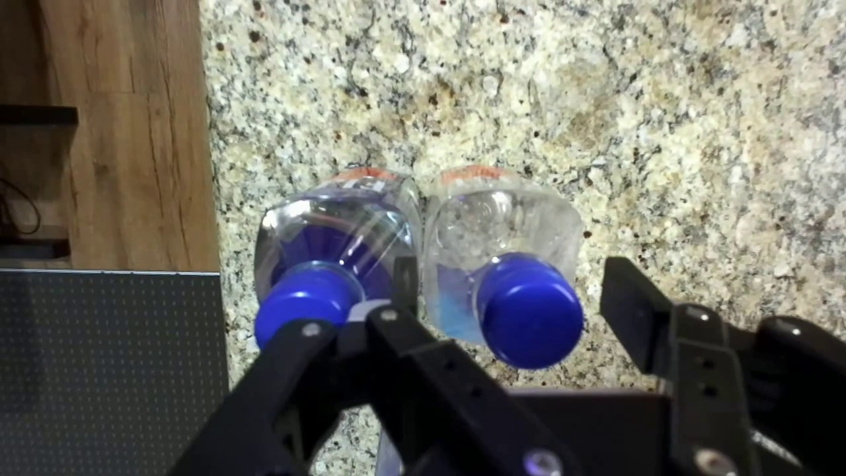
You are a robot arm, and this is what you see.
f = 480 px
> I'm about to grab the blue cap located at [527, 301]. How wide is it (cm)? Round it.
3 cm
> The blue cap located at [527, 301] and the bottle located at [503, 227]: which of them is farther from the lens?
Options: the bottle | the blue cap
the bottle
